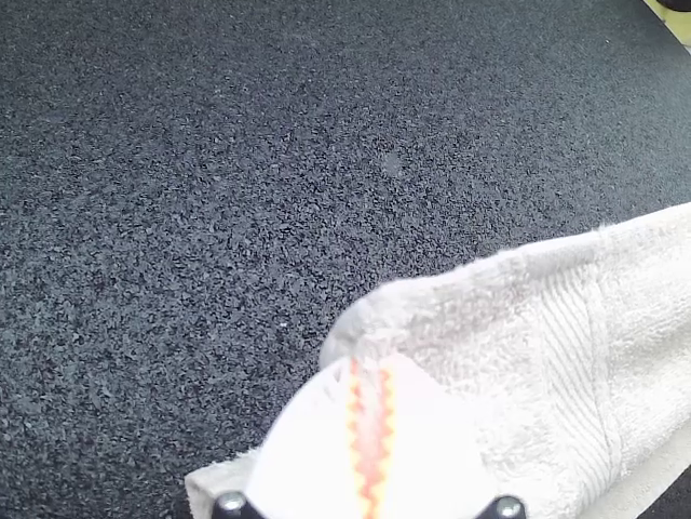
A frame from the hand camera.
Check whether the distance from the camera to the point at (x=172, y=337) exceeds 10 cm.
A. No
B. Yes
B.
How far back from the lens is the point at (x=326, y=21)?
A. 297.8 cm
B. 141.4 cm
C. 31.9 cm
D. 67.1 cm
C.
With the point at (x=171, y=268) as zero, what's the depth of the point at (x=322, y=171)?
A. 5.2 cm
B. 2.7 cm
A.
